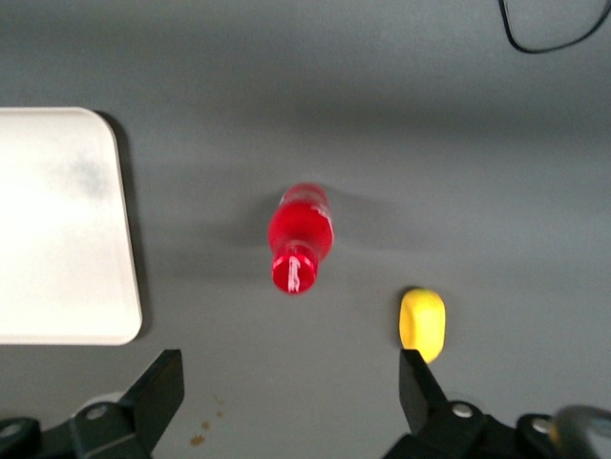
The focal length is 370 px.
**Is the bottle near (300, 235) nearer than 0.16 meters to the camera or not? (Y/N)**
N

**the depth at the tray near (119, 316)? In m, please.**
Approximately 0.430 meters.

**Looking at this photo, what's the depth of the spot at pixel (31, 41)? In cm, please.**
Estimated at 35.3 centimeters.

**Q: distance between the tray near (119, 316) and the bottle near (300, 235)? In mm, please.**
Roughly 305 millimeters.

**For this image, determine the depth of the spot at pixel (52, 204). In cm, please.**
Roughly 39.5 centimeters.

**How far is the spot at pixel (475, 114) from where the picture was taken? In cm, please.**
Its depth is about 36.3 centimeters.

